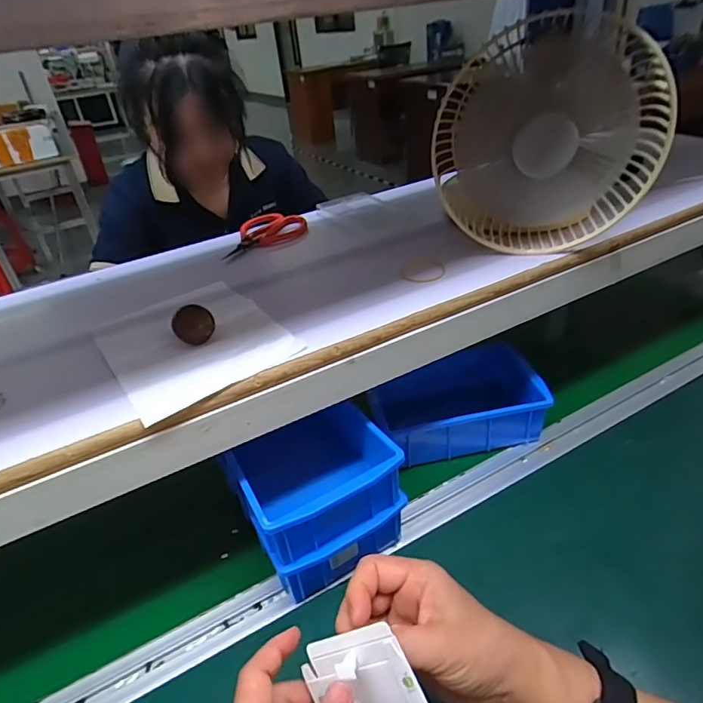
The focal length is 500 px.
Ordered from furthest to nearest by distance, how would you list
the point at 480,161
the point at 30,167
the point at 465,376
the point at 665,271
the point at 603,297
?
the point at 30,167 → the point at 603,297 → the point at 665,271 → the point at 465,376 → the point at 480,161

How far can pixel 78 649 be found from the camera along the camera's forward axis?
78.8 cm

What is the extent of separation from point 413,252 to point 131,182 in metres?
0.649

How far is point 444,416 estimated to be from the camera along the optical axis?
0.672 meters

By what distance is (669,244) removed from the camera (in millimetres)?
529

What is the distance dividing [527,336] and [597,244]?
0.696m

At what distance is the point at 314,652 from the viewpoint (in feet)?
1.050

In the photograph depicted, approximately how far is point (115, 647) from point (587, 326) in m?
1.013

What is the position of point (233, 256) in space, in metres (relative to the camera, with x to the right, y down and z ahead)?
(-0.129, -0.104, 0.551)

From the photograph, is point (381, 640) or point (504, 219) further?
point (504, 219)

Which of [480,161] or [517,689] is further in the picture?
[480,161]

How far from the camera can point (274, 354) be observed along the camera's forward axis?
0.392m

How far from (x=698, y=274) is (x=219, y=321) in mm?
743

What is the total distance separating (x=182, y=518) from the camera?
878mm

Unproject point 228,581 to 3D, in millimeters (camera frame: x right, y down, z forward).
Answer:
(-213, 400, 874)

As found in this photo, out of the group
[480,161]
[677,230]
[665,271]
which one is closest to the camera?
[480,161]

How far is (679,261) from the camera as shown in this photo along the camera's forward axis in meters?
0.802

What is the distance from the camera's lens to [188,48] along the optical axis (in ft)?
2.473

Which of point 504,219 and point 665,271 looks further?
point 665,271

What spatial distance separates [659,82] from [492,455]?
1.296 feet

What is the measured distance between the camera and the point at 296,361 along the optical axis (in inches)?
15.11

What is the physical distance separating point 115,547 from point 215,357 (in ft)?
2.014

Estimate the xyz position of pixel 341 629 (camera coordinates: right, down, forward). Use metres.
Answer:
(-0.006, 0.176, 0.317)
